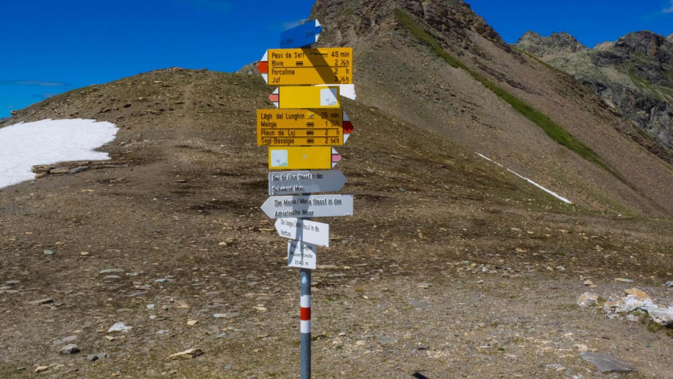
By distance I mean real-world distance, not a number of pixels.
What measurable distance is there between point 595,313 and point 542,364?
2784 mm

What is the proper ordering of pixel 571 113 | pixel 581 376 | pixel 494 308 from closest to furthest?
pixel 581 376 → pixel 494 308 → pixel 571 113

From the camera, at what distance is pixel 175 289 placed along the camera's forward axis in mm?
10383

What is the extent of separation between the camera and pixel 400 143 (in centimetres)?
3256

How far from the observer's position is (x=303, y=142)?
6113 mm

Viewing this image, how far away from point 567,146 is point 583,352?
167 ft

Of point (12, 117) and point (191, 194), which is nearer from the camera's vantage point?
point (191, 194)

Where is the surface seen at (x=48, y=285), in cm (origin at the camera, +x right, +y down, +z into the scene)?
(-594, 197, 1033)

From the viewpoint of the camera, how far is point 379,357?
7332mm

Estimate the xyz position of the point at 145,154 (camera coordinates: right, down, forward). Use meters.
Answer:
(-9.36, -1.71, 24.55)

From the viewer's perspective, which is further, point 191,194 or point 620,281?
point 191,194

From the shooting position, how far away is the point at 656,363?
7172 mm

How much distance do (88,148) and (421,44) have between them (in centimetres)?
5276

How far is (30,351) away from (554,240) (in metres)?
14.4

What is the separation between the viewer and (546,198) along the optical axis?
29.7 m

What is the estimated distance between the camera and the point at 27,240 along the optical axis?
13242 mm

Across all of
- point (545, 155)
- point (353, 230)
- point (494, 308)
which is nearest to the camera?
point (494, 308)

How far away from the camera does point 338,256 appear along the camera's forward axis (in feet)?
44.1

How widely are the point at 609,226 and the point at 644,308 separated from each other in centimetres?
1060

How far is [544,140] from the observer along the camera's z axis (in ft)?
174

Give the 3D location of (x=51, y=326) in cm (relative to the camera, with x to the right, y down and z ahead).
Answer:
(-474, 228, 834)

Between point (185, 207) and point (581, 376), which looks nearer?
point (581, 376)

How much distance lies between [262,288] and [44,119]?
102 feet
